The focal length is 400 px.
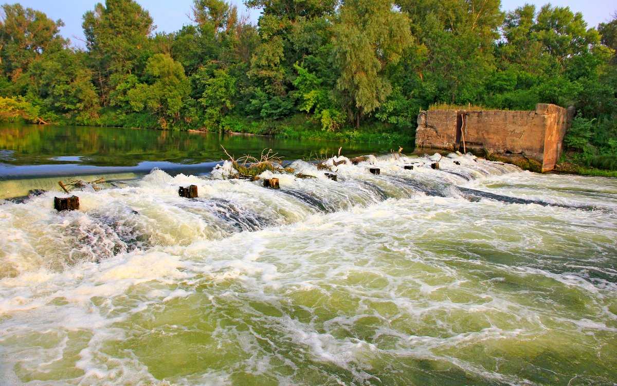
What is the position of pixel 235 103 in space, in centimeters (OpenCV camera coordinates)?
(-667, -825, 3703)

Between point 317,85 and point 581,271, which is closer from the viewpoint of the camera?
point 581,271

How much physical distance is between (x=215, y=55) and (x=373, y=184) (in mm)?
33902

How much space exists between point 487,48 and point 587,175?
18112mm

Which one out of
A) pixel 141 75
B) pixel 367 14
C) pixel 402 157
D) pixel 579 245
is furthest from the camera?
pixel 141 75

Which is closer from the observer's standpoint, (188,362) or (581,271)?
(188,362)

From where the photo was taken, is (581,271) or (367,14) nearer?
(581,271)

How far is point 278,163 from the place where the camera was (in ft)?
39.3

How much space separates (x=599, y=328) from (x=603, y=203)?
25.8 feet

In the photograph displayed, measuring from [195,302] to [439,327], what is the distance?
8.64 ft

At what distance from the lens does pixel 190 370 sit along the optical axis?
3350 mm

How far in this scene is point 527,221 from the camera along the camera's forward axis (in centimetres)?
851

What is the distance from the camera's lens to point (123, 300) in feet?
14.5

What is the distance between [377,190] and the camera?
10445 mm

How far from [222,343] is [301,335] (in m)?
0.74

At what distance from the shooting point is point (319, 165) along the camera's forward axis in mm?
11977

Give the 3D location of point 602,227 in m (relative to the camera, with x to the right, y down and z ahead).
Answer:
(6.01, 0.70, 8.24)

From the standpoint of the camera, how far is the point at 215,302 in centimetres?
450

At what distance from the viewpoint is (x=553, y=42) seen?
31516 mm

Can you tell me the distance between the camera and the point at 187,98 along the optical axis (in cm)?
3953

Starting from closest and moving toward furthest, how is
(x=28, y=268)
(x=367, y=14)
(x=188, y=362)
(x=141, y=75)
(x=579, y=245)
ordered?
(x=188, y=362)
(x=28, y=268)
(x=579, y=245)
(x=367, y=14)
(x=141, y=75)

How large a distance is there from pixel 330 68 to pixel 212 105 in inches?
498

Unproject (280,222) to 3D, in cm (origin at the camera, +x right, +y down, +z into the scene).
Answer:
(-52, 56, 768)
